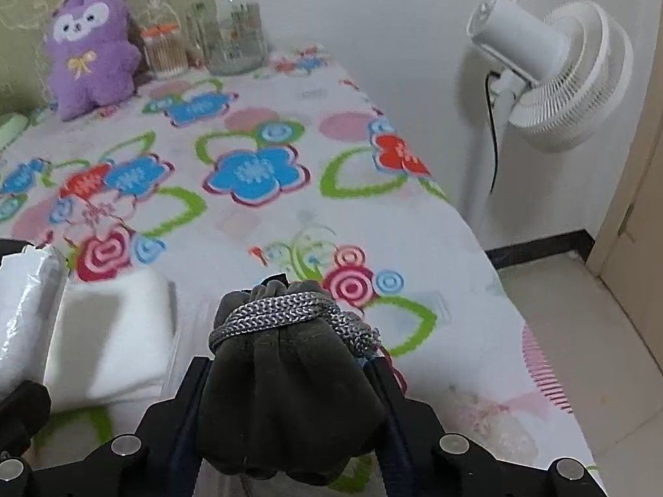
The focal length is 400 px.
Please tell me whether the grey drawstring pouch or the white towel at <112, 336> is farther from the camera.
The white towel.
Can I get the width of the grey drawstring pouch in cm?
Approx. 4.4 centimetres.
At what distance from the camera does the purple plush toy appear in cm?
Approx. 44.0 centimetres.
